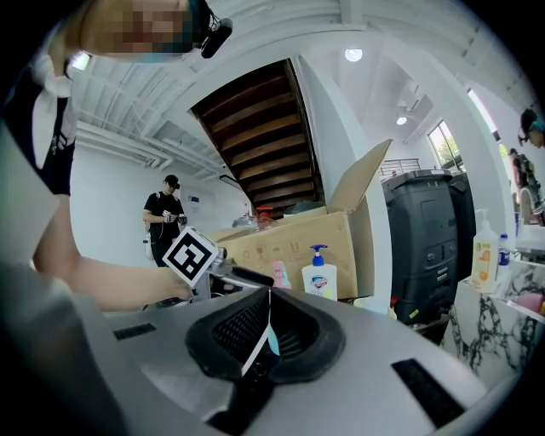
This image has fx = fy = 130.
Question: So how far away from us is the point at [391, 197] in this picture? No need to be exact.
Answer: Its depth is about 59 centimeters.

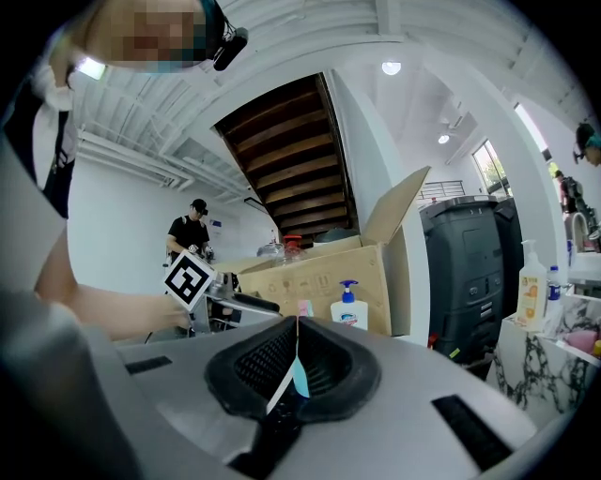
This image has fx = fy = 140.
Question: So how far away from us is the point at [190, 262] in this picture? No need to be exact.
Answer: Its depth is about 17 centimeters.

